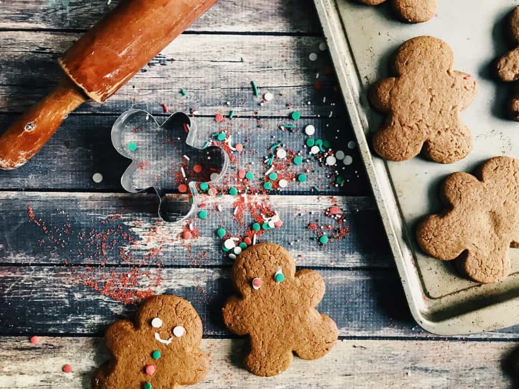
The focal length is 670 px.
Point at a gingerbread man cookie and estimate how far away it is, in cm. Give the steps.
Pixel: (277, 309)
Endpoints: (254, 245), (293, 358)
Size in the image = sqrt((293 - 254)**2 + (358 - 245)**2) = 120 px
Physical size ~ 8.8 cm
Distance from the camera = focal length * physical size / size in the image = 670 * 8.8 / 120 = 49.1 cm
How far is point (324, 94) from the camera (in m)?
0.503
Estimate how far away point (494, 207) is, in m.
0.485
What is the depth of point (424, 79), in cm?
48.0
